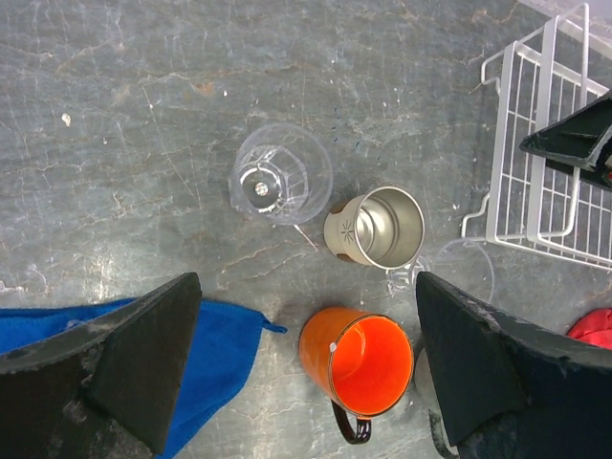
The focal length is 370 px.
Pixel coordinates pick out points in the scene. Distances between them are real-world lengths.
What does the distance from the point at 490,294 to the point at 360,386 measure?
0.788 ft

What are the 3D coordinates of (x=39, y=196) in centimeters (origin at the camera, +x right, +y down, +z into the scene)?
(-23.0, -2.7, 31.2)

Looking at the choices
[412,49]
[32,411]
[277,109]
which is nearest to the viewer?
[32,411]

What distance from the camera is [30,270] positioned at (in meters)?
0.307

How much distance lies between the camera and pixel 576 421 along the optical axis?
2.40 inches

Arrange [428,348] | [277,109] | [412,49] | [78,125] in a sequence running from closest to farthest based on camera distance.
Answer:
[428,348], [78,125], [277,109], [412,49]

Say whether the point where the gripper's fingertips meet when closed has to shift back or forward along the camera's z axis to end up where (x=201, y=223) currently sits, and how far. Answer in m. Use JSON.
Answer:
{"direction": "forward", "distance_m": 0.212}

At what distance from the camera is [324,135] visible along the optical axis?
0.418 metres

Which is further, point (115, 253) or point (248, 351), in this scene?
point (248, 351)

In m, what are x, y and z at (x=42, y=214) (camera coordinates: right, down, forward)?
(-0.228, -0.012, 0.312)

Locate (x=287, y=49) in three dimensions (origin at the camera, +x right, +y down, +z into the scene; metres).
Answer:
(-0.027, -0.197, 0.406)

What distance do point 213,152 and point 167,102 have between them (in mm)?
62

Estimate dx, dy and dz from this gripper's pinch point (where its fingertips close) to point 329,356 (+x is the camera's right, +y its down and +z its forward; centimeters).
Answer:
(1.7, 8.9, 16.7)

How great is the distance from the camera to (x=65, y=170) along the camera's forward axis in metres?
0.320

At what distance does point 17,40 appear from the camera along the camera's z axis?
312 mm

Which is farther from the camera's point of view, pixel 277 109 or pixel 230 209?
pixel 277 109

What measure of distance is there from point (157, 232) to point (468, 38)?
47.7 cm

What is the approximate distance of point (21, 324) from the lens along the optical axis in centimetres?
29.0

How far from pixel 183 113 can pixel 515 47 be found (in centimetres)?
42.4

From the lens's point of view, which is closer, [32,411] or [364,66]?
[32,411]

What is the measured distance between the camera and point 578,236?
1.891 ft

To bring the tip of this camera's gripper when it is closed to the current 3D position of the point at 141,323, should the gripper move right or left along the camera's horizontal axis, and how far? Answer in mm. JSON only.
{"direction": "left", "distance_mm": 42}

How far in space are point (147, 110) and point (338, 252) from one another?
232 millimetres

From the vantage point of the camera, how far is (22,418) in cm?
5.8

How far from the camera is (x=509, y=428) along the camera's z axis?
80mm

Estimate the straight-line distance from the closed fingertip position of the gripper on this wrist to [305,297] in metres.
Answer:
0.255

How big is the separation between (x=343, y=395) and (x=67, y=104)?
14.27 inches
